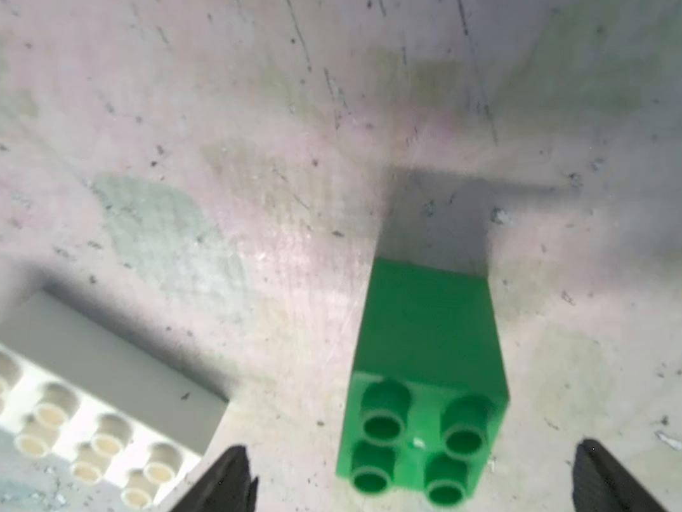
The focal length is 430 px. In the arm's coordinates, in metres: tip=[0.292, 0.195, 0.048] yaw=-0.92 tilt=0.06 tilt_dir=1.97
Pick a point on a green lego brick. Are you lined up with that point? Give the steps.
Green lego brick: pixel (427, 397)
Going straight down, the gripper lands at: (405, 459)
Gap right in the picture ≈ 0.004 m
Gap up in the picture ≈ 0.021 m
Picture right, in the arm's axes = (cos(yaw), sin(yaw)) = (cos(-0.92), sin(-0.92)) = (0.606, -0.796)
Picture up, in the arm's axes = (-sin(yaw), cos(yaw)) = (0.796, 0.606)
Move = gap right · picture right + gap up · picture up = 0.004 · (0.606, -0.796) + 0.021 · (0.796, 0.606) = (0.019, 0.010) m
New position = tip + move = (0.292, 0.195) + (0.019, 0.010) = (0.311, 0.205) m
Distance to move = √(0.019² + 0.010²) = 0.021 m
Lined up (within 0.02 m)? 0.021 ≥ 0.02, so no
